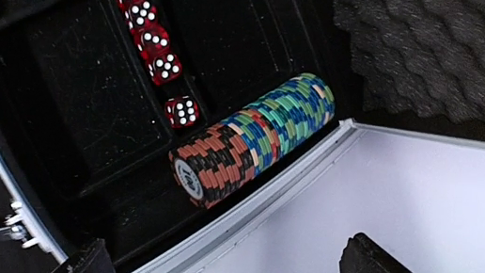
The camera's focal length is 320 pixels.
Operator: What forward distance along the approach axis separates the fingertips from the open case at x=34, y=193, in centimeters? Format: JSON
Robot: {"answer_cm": 3.2}
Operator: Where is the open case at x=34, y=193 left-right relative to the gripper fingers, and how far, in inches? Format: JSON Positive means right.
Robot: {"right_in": -3.5}
